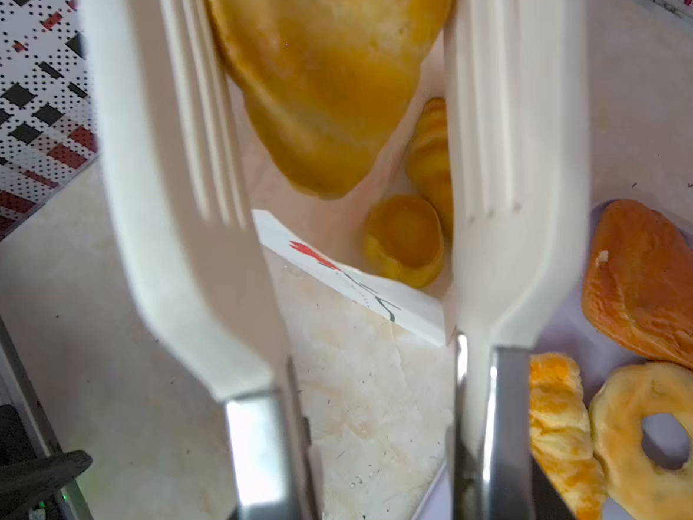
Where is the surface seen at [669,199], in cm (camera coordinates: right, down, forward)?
(29.2, -5.0, 32.2)

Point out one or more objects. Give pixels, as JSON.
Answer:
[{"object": "round bun", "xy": [406, 237]}, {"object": "striped croissant", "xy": [432, 158]}]

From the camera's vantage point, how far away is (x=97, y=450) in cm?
40.6

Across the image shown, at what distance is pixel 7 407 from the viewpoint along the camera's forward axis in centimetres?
43.2

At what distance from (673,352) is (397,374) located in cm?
21.4

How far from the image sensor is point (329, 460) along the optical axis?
0.352 meters

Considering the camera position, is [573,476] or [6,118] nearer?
[573,476]

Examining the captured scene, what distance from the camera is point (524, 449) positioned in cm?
5.7

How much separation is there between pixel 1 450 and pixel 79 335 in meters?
0.104

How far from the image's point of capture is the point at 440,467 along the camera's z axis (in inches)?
12.92

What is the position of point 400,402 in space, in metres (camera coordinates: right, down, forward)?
(0.049, 0.112, 0.347)

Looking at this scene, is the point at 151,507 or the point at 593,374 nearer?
the point at 593,374

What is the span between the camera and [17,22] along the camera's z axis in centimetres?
40.2

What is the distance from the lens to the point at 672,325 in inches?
10.64

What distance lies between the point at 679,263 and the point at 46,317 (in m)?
0.582

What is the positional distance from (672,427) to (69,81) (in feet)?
2.165

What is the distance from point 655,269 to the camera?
276mm
